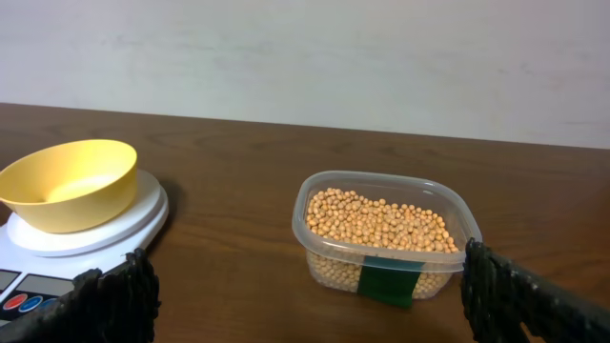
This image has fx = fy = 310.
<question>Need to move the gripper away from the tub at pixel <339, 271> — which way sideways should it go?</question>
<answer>left</answer>
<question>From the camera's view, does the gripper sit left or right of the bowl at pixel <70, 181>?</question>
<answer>right</answer>
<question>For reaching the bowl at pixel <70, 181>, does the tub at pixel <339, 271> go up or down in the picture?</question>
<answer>up</answer>
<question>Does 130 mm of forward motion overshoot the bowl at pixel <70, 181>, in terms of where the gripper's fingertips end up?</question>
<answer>nope</answer>
